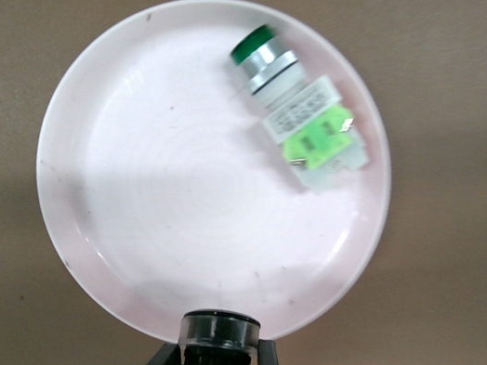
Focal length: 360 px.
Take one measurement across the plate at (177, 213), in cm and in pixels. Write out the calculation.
Physical size ≈ 18.2 cm
Edge pixels: (37, 172), (390, 166)
Apparent size = √((390 − 37)² + (172 − 166)²) = 353 px
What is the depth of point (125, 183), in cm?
20.4
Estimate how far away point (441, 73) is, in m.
0.191
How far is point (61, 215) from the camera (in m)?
0.199
